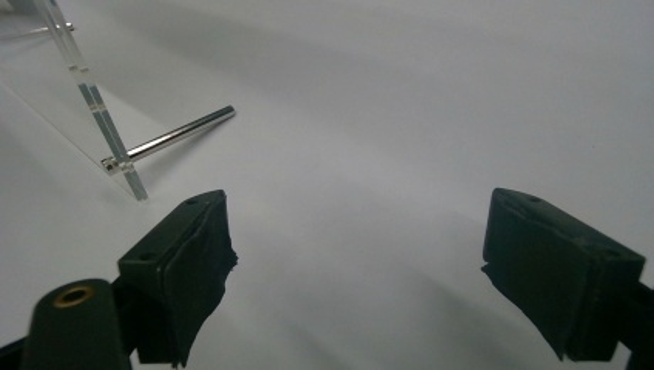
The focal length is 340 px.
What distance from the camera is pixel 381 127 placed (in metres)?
0.171

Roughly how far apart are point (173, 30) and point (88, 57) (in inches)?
2.55

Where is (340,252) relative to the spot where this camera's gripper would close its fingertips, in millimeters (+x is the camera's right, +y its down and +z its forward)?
(-4, 19, 16)

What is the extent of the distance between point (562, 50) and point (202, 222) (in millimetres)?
223

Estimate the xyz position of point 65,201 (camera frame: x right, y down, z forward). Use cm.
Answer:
(-12.5, 0.8, 16.0)

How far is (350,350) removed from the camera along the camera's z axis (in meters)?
0.106

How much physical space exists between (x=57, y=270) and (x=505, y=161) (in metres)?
0.195

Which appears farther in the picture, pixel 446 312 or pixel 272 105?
pixel 272 105

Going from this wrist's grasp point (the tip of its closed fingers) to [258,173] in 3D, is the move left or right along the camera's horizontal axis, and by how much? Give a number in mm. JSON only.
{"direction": "left", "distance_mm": 41}

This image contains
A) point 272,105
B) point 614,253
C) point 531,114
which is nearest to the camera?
point 614,253

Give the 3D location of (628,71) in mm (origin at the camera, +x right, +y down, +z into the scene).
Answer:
(161, -60, 178)

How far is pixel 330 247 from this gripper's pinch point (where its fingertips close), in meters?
0.026

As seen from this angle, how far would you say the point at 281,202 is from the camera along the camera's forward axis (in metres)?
0.146

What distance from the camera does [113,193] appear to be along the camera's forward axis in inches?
6.29

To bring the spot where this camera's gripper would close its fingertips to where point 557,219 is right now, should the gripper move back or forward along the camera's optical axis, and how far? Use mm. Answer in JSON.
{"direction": "back", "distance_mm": 39}

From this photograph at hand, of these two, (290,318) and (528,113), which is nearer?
(290,318)

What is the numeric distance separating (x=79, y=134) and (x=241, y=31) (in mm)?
131

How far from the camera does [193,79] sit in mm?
216

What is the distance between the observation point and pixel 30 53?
0.861 feet

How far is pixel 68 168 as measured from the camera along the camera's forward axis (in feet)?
0.571

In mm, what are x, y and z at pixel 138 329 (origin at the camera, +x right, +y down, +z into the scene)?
(-36, 28, 64)

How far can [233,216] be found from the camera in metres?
0.144

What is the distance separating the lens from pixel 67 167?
175 mm

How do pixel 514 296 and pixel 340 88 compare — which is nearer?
pixel 514 296

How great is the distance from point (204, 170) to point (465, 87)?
0.145 metres

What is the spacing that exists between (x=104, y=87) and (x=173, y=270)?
0.211 metres

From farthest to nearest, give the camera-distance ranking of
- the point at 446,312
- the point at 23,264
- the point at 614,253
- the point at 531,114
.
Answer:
the point at 531,114
the point at 23,264
the point at 446,312
the point at 614,253
